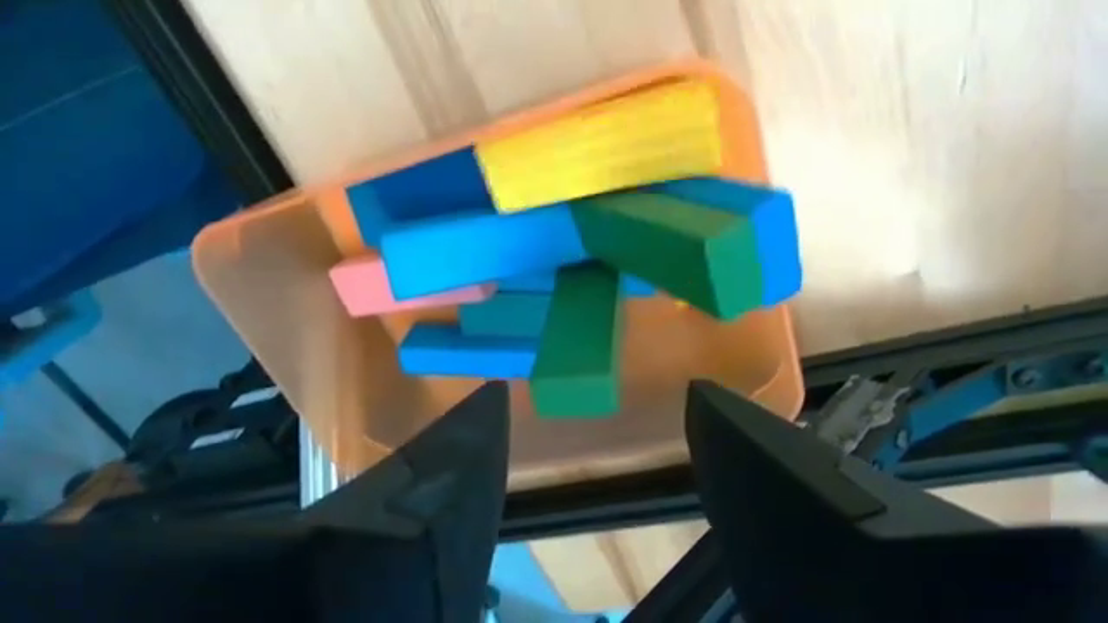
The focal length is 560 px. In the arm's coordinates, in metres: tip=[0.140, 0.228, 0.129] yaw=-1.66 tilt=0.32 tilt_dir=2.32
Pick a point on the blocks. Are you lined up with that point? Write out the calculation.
Blocks: at (572, 243)
Where the gripper would land: (634, 258)
Offset right in the picture: about -0.023 m
Offset up in the picture: about -0.011 m (measured parallel to the ground, though from here the point appears above the landing spot)
Picture right, in the arm's axes = (cos(yaw), sin(yaw)) = (cos(-1.66), sin(-1.66)) = (-0.089, -0.996)
Picture up, in the arm's axes = (-sin(yaw), cos(yaw)) = (0.996, -0.089)
Move = offset right * picture right + offset up * picture up = -0.023 * (-0.089, -0.996) + (-0.011) * (0.996, -0.089) = (-0.009, 0.024) m
New position = tip + move = (0.140, 0.228) + (-0.009, 0.024) = (0.131, 0.252) m
Length of the move = sqrt((-0.009)^2 + 0.024^2) = 0.026 m
Lined up (within 0.02 m)? 0.026 >= 0.02, so no
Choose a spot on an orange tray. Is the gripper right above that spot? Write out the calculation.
Orange tray: at (277, 346)
Where the gripper would land: (634, 258)
Offset right in the picture: about -0.132 m
Offset up in the picture: about -0.054 m
Picture right, in the arm's axes = (cos(yaw), sin(yaw)) = (cos(-1.66), sin(-1.66)) = (-0.089, -0.996)
Picture up, in the arm's axes = (-sin(yaw), cos(yaw)) = (0.996, -0.089)
Move = offset right * picture right + offset up * picture up = -0.132 * (-0.089, -0.996) + (-0.054) * (0.996, -0.089) = (-0.042, 0.136) m
New position = tip + move = (0.140, 0.228) + (-0.042, 0.136) = (0.098, 0.364) m
Length of the move = sqrt((-0.042)^2 + 0.136^2) = 0.142 m
Lined up (within 0.02 m)? 0.142 >= 0.02, so no
